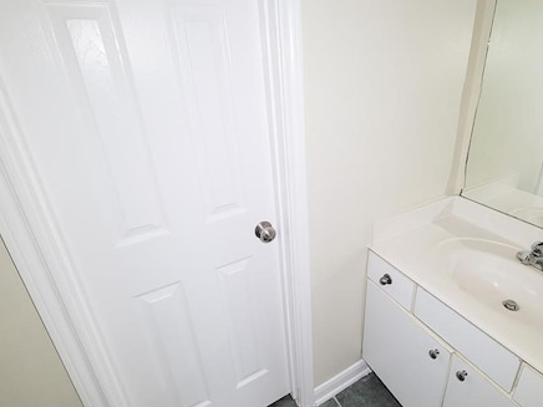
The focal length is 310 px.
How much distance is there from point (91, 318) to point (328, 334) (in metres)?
0.86

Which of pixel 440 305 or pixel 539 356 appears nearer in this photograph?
pixel 539 356

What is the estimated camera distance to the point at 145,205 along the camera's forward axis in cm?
90

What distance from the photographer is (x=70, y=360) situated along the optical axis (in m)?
0.90

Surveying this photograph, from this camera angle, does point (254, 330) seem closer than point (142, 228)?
No

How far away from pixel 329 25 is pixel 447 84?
1.85 ft

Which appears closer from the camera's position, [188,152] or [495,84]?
[188,152]

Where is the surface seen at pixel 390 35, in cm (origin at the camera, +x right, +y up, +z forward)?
(38, 53, 90)

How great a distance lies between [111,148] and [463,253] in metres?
1.21

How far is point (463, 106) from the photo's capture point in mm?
1152

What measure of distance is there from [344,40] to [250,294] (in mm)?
907

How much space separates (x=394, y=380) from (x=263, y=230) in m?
0.87

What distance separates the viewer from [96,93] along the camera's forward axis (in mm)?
772

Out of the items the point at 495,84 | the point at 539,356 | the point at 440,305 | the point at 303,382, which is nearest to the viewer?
the point at 539,356

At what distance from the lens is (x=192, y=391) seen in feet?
3.98

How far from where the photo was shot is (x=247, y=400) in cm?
135

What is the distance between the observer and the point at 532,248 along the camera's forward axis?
975 millimetres

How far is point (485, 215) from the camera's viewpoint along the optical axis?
1186mm

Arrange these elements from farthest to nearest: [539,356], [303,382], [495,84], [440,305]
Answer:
[303,382] → [495,84] → [440,305] → [539,356]

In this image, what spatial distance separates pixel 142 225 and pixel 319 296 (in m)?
0.68

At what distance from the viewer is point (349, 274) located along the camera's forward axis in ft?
4.04

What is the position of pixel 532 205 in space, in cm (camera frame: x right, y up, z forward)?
(102, -1, 104)

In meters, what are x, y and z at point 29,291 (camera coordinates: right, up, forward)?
(-0.54, -0.20, 0.81)
